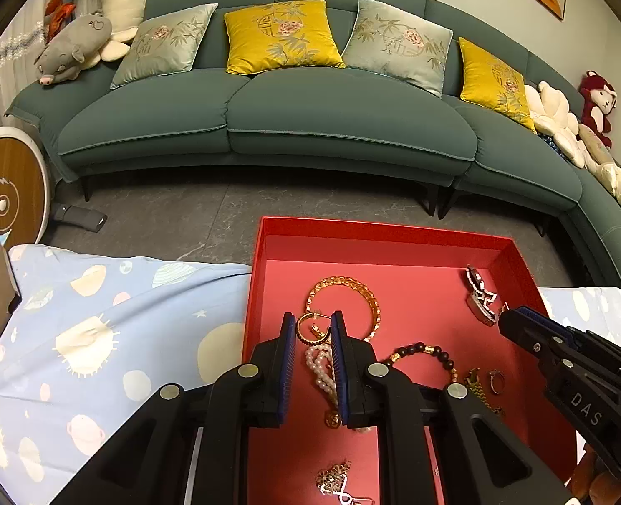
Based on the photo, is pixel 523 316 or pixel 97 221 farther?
pixel 97 221

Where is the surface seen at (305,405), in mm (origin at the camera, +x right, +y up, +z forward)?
(-3, -97, 145)

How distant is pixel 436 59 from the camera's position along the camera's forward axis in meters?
0.700

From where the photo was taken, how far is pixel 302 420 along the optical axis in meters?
0.138

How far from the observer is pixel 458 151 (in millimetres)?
594

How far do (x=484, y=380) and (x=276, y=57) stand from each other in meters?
0.964

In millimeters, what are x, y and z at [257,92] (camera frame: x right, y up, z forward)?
(-140, 416, 573)

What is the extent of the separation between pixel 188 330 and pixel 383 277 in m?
0.162

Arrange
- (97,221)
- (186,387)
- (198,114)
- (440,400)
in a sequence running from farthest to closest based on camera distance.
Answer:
(97,221), (198,114), (186,387), (440,400)

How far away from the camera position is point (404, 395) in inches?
2.36

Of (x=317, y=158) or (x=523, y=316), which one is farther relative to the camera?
(x=317, y=158)

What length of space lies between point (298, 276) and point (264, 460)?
139 millimetres

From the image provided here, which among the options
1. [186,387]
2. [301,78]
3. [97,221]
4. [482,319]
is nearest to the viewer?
[186,387]

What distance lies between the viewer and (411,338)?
180mm

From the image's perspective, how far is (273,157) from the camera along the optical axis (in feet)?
2.173

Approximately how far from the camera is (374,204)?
88.3 cm

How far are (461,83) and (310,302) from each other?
1.183 m

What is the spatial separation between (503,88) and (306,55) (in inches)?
32.66

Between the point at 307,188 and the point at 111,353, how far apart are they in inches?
32.78

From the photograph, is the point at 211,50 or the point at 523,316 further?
the point at 211,50

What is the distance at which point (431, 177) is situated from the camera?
70.3 centimetres

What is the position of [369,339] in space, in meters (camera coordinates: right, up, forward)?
(0.043, -0.063, 0.176)

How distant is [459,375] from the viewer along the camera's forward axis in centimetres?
16.1
